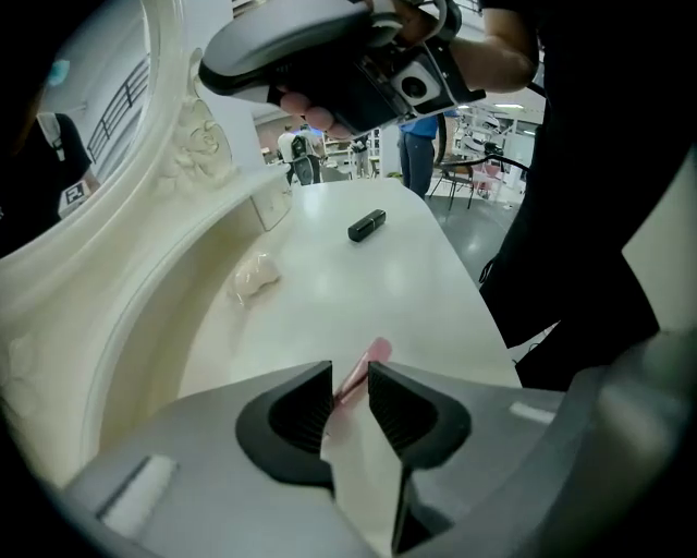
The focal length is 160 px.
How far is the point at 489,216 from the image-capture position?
1.92 metres

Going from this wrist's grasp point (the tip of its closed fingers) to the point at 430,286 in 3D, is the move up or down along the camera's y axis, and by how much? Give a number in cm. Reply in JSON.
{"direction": "up", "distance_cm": 4.7}

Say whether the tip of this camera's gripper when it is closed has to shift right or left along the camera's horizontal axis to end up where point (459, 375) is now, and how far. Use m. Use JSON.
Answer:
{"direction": "right", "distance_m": 0.076}

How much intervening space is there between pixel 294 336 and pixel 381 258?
13.4 cm

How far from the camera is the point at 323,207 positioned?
0.33 m

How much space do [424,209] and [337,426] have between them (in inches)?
13.82

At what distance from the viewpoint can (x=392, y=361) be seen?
118 millimetres

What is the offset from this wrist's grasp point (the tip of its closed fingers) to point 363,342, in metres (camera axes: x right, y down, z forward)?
(0.003, -0.001, 0.022)

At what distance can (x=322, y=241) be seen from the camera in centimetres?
24.1

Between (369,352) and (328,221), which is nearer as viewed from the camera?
(369,352)

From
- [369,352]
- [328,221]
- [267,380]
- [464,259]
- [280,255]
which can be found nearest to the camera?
[267,380]

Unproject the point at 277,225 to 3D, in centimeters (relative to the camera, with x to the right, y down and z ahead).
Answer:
(-14.2, -10.8, 29.6)

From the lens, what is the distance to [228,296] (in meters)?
0.18

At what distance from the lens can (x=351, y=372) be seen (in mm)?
113

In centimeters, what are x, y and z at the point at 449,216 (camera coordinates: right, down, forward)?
(130.7, -84.9, 190.2)

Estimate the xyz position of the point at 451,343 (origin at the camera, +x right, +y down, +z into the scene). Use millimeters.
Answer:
(86, 54, 121)

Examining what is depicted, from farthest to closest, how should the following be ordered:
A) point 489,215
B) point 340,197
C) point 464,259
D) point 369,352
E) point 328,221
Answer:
1. point 489,215
2. point 464,259
3. point 340,197
4. point 328,221
5. point 369,352

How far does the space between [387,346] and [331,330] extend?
0.05 meters

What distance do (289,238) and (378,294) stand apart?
18.0 cm

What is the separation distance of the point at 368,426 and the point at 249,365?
109mm

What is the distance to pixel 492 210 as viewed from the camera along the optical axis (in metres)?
2.04

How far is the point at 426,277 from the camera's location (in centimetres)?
17.5

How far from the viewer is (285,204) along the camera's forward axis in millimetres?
316

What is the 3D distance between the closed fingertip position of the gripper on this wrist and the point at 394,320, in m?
0.05

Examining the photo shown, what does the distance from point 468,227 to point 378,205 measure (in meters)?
2.05

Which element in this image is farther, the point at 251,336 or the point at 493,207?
the point at 493,207

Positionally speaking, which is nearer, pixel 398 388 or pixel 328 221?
pixel 398 388
